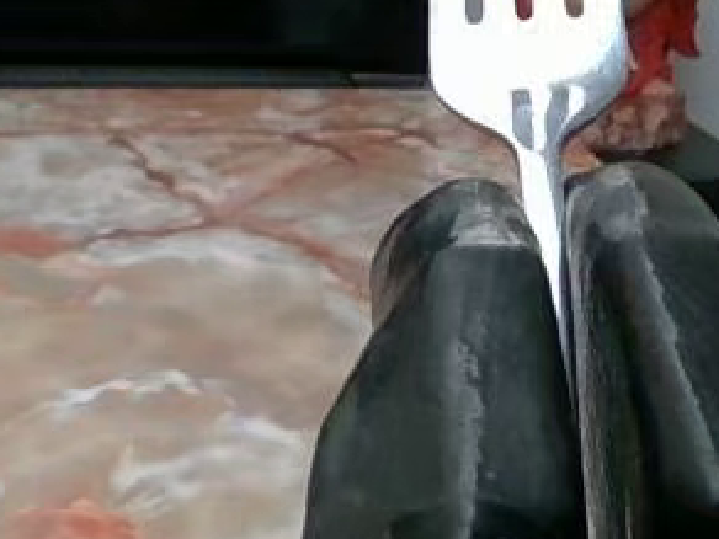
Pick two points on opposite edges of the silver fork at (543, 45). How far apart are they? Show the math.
Real size ≈ 2.3 cm
Edges: (429, 45), (626, 45)
Apparent size = 626 − 429 = 197 px
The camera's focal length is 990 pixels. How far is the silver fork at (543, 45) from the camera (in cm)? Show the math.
Depth = focal length × real size ÷ apparent size = 990 × 2.3 ÷ 197 = 11.6 cm
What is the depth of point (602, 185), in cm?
9.2
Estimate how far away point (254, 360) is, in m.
0.469
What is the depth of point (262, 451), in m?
0.403
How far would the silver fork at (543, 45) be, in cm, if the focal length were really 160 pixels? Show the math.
Depth = focal length × real size ÷ apparent size = 160 × 2.3 ÷ 197 = 1.9 cm
